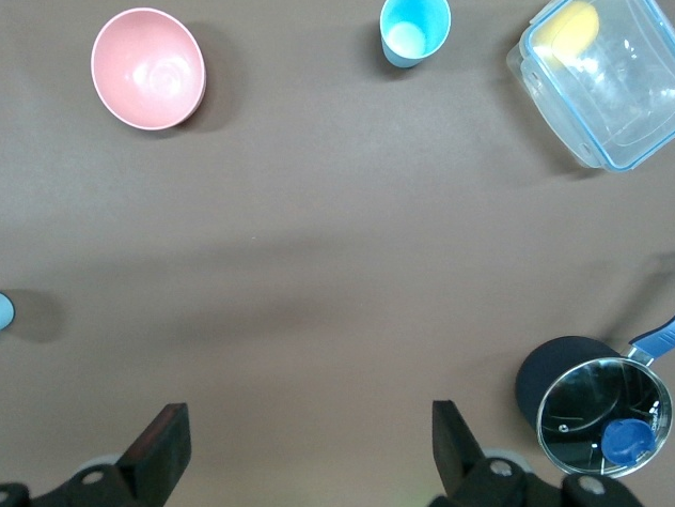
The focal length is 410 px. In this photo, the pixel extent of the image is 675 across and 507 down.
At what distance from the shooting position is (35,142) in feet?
1.82

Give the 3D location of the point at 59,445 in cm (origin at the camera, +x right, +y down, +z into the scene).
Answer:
(-43.5, 30.0, 64.1)

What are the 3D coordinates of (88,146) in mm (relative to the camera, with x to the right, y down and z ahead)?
(-336, -144, 554)

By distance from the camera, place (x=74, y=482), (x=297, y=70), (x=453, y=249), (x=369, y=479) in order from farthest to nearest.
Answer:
(x=369, y=479) > (x=453, y=249) > (x=297, y=70) > (x=74, y=482)

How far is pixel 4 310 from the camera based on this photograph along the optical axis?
0.58 metres

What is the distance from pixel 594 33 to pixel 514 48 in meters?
0.09

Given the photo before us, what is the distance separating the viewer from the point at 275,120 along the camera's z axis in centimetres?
54.2

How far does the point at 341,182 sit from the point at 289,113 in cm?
11.1

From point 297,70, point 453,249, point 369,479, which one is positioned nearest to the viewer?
point 297,70

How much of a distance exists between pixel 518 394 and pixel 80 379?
653 millimetres

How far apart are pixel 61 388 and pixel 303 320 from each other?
1.275 ft

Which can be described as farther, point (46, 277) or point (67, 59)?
point (46, 277)

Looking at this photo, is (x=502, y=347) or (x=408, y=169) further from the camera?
(x=502, y=347)

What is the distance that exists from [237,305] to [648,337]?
539 mm

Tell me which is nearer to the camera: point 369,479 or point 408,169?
point 408,169

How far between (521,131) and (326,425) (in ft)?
1.64

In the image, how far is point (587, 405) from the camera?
56.5cm

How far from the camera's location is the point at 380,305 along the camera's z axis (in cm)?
58.6

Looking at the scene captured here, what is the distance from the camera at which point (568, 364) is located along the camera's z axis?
523 mm

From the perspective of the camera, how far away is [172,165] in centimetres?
55.6

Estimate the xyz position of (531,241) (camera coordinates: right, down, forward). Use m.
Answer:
(0.266, -0.017, 0.563)

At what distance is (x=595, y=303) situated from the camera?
0.58 metres

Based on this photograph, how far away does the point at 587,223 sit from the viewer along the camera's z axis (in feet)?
1.83
